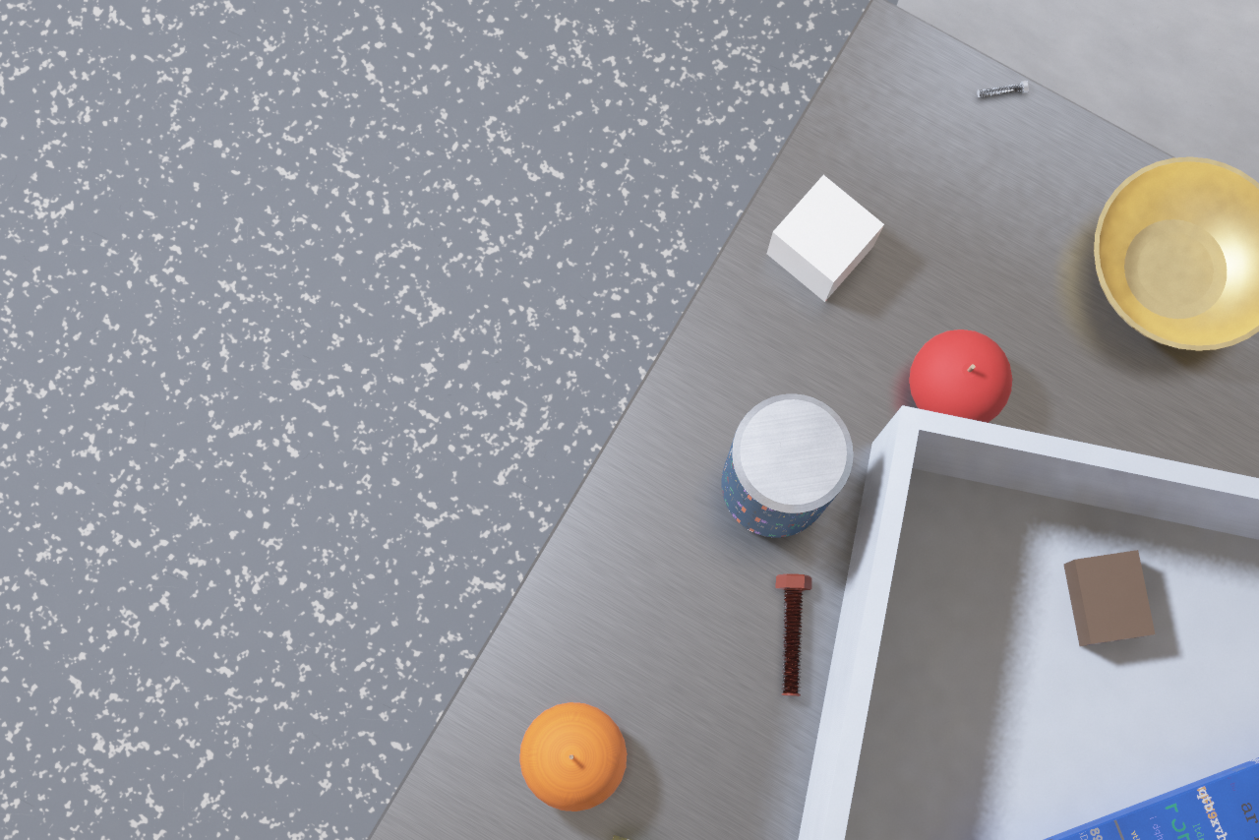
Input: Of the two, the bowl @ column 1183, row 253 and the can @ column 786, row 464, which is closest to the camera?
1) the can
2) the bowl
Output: 1
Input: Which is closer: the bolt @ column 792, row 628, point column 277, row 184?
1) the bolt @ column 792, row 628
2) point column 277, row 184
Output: 1
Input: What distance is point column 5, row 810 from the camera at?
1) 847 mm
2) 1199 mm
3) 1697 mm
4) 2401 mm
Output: 3
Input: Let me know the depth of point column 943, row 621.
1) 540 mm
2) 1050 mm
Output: 2
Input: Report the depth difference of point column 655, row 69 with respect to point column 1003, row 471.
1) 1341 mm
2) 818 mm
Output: 2
